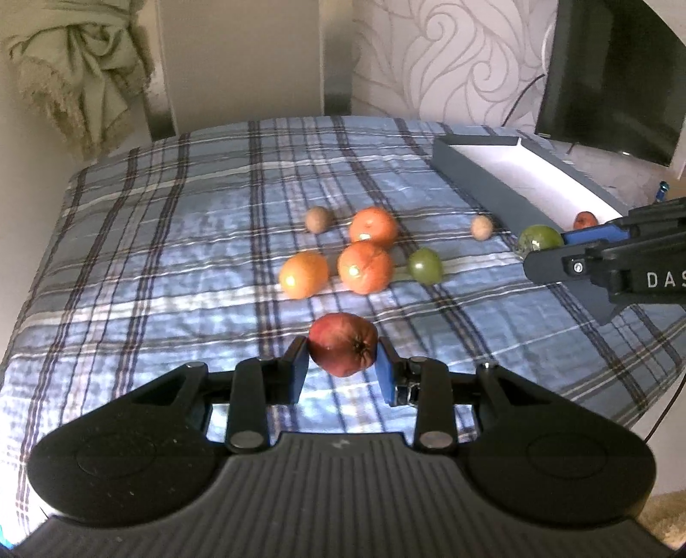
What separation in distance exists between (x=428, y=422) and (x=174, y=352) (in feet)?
0.603

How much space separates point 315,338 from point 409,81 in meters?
0.633

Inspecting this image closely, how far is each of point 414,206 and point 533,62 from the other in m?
0.642

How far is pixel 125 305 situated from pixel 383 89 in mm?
608

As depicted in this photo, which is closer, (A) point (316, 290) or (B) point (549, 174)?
(A) point (316, 290)

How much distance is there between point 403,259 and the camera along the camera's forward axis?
0.867 ft

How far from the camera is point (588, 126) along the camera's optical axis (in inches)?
23.94

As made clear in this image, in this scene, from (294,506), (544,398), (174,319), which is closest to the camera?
(294,506)

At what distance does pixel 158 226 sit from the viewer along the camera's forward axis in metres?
0.302

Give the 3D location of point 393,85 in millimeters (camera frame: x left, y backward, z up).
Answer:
(-107, -585, 385)

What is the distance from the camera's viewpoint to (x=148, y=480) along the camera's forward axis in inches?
1.69

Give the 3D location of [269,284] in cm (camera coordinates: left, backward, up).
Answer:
(5.6, -24.4, -1.1)

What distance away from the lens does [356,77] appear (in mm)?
563

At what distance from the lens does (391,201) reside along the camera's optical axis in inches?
13.01

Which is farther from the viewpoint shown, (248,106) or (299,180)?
(248,106)

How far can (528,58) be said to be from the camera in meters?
0.551

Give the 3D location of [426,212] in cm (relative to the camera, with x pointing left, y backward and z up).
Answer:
(-8.5, -31.5, 5.8)

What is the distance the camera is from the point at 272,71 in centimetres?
48.3

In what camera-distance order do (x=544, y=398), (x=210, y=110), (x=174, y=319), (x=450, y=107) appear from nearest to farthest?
1. (x=544, y=398)
2. (x=174, y=319)
3. (x=210, y=110)
4. (x=450, y=107)

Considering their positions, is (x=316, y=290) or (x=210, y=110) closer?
(x=316, y=290)

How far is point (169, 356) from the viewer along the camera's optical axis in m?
0.189

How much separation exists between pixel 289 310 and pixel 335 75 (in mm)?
470

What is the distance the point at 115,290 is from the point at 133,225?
0.341ft
